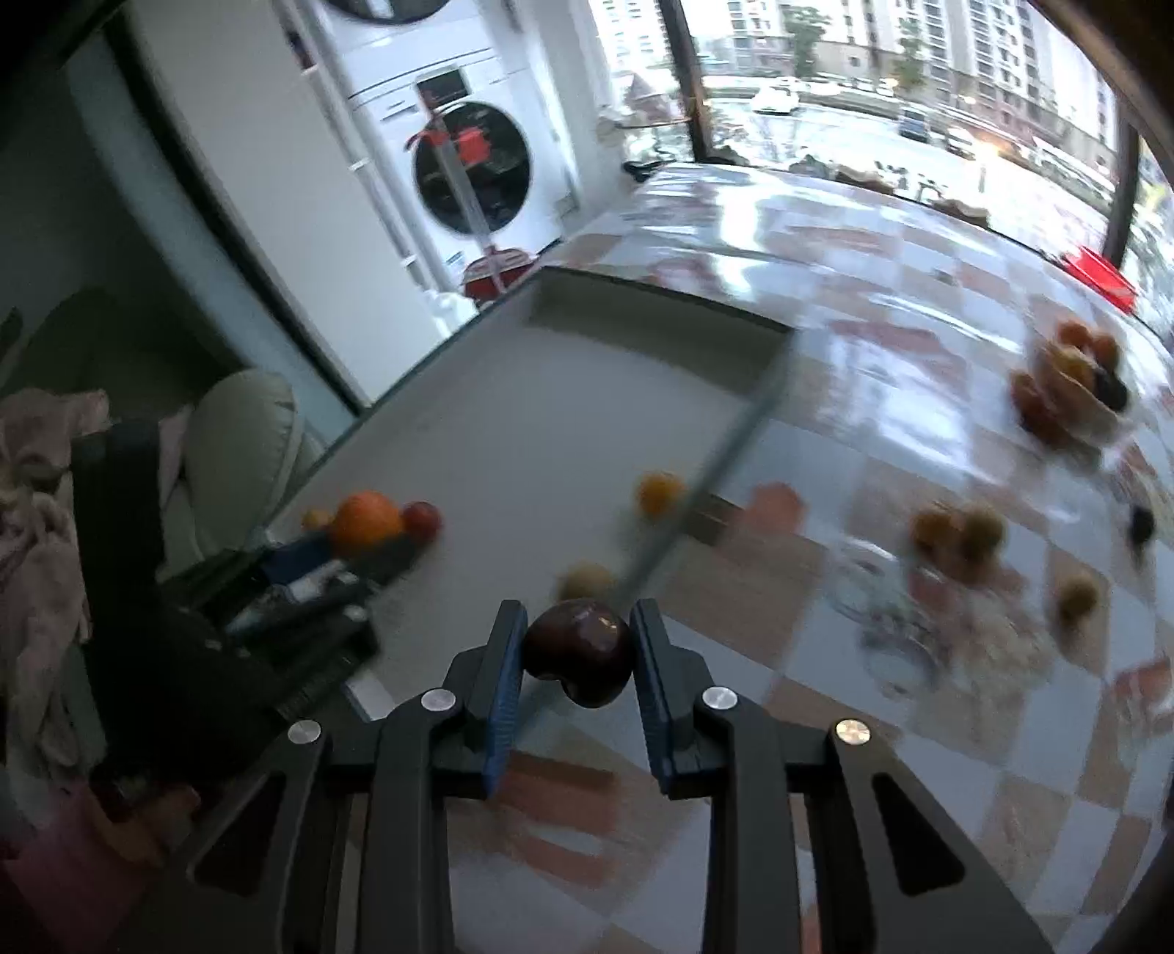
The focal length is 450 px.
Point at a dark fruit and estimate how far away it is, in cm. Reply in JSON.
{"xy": [577, 643], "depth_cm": 10.0}
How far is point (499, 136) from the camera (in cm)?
112.7
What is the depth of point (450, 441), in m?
0.283
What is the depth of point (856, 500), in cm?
19.6
